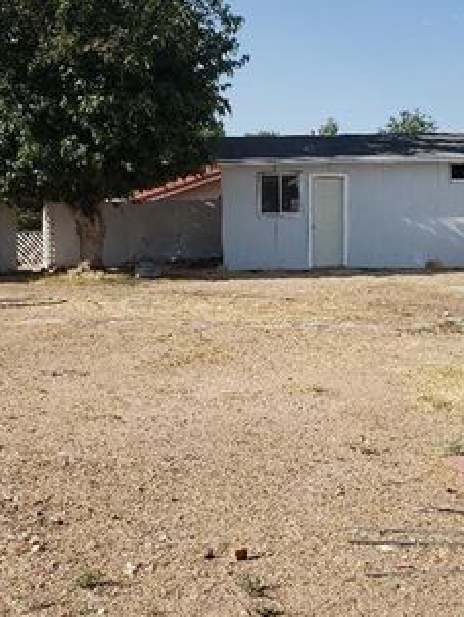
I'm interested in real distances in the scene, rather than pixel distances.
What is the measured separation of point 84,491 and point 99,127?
14926mm

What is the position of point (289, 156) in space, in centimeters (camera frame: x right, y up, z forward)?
(130, 347, 2251)

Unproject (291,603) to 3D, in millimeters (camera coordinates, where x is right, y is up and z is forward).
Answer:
(244, -1218, 4160)

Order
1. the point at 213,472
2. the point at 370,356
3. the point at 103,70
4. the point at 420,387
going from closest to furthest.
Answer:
1. the point at 213,472
2. the point at 420,387
3. the point at 370,356
4. the point at 103,70

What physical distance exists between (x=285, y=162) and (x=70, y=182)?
485cm

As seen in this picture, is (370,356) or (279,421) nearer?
(279,421)

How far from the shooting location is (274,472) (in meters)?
6.05

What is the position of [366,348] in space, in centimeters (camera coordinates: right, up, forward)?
(150, -44, 1113)

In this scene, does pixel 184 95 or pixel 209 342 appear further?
pixel 184 95

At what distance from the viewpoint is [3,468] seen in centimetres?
616

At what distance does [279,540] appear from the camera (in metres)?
4.89

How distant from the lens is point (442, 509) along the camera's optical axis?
5.34 metres

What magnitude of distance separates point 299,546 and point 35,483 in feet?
5.92

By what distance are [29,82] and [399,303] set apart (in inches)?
372

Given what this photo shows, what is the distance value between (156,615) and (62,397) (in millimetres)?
4563

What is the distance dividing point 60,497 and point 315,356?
5.34 metres

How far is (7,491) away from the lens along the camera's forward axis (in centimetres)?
569

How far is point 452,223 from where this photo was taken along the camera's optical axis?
23.1 m

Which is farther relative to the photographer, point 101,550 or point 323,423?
point 323,423

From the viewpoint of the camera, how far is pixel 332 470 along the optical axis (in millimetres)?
6098

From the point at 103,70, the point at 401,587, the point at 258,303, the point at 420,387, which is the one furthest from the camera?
the point at 103,70

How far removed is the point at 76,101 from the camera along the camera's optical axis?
20.1 meters

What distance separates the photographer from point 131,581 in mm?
4389
